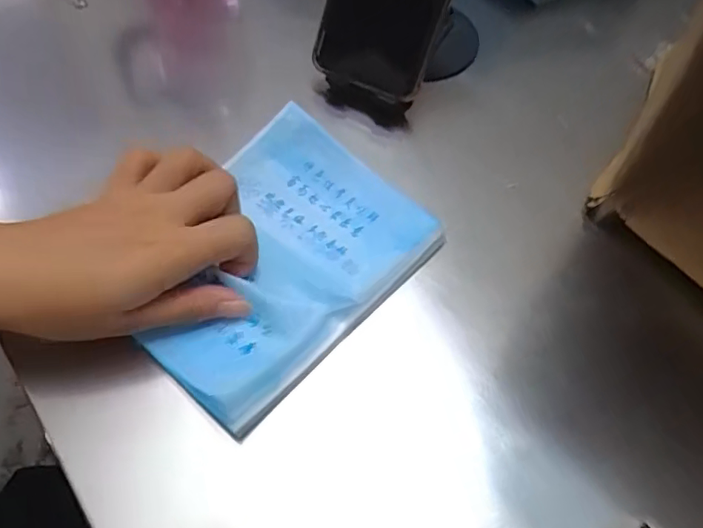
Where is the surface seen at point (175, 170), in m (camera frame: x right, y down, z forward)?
(-0.093, -0.049, 0.295)

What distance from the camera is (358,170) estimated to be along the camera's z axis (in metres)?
0.338

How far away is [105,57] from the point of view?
64.4cm

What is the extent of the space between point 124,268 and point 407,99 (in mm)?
217

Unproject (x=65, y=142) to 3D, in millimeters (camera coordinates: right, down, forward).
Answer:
(-409, -173, 802)

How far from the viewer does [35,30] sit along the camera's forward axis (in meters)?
0.636

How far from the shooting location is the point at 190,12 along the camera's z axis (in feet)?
1.758

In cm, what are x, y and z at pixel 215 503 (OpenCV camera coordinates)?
(-11.4, 20.1, 47.0)

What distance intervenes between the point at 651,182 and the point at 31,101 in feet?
2.520

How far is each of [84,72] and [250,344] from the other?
54.9cm

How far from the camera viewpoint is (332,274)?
11.85 inches

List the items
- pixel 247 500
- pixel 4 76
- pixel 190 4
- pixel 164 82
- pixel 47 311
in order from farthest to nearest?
pixel 4 76 → pixel 164 82 → pixel 190 4 → pixel 247 500 → pixel 47 311

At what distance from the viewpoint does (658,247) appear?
0.331 m

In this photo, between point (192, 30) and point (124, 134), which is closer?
point (192, 30)

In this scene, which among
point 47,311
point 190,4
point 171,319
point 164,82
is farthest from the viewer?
point 164,82

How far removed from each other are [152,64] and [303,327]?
1.602ft

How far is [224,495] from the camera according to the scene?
0.470 m

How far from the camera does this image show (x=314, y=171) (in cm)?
34.0

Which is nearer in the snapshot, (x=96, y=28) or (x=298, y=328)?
(x=298, y=328)

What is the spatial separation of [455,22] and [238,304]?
0.938 feet

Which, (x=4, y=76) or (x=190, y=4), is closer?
(x=190, y=4)

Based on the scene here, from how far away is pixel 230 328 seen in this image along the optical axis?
28.4cm

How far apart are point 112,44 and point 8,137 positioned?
1.099 feet
